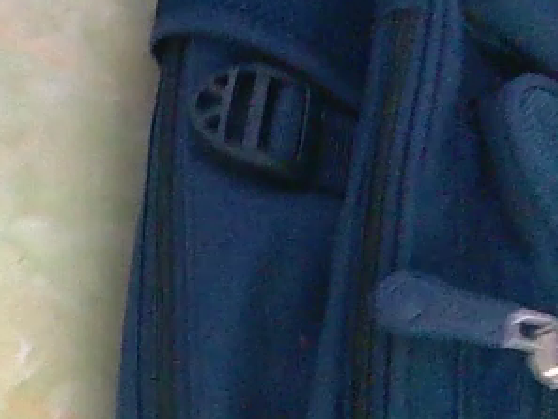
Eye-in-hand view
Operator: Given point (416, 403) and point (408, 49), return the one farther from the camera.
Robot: Point (408, 49).
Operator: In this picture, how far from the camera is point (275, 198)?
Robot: 21.6 cm.
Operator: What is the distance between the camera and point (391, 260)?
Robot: 19.3 cm.
